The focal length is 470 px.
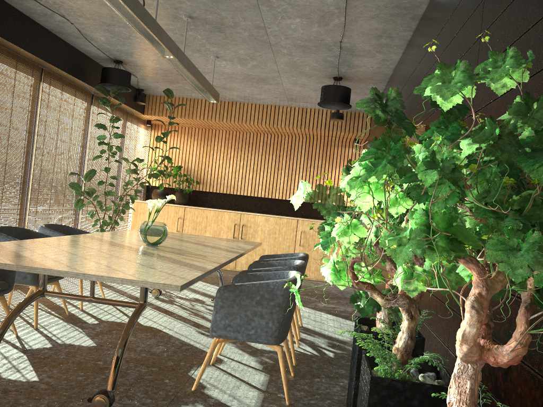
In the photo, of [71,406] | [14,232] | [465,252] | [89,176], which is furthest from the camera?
[89,176]

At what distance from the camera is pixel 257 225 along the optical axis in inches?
394

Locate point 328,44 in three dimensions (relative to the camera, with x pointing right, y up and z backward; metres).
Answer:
(0.69, 1.94, -5.73)

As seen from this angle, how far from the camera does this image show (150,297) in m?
6.63

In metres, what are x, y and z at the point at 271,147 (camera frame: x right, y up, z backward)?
(0.01, 1.26, -10.62)

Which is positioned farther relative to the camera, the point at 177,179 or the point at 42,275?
the point at 177,179

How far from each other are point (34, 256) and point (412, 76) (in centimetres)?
386

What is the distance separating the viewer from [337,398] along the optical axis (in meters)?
3.74

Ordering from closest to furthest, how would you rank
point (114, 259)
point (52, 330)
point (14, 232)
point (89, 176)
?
point (114, 259), point (52, 330), point (14, 232), point (89, 176)

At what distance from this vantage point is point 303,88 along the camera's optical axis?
26.0 ft

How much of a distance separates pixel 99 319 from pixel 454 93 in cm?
503

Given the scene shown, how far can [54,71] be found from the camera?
6.82m

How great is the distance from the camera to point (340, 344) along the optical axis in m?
5.29

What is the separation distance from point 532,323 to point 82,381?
3.14 metres

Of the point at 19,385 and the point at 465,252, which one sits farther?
the point at 19,385

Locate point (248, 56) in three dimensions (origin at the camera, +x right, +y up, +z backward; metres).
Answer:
(-0.31, 2.04, -6.52)

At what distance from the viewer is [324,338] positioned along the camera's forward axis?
5437mm

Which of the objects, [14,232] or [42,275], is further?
[14,232]

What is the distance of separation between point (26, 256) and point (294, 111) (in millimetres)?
6980

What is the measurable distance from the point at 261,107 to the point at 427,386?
27.2ft

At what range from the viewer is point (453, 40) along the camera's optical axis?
128 inches

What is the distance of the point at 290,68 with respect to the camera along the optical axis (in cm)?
686

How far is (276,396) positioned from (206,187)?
7529 millimetres
